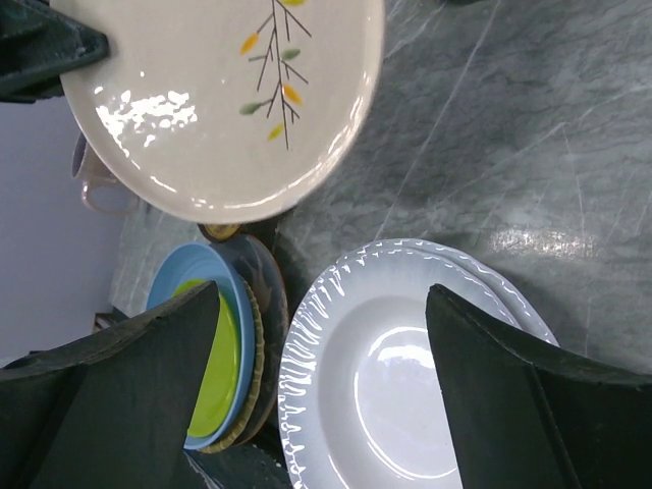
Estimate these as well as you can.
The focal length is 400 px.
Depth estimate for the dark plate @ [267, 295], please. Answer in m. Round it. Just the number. 0.39
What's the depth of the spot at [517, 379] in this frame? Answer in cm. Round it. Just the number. 7
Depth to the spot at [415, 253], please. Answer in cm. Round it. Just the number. 23
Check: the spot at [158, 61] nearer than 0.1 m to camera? Nope
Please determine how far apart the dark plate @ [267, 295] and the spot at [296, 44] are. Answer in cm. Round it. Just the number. 24
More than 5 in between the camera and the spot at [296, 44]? Yep
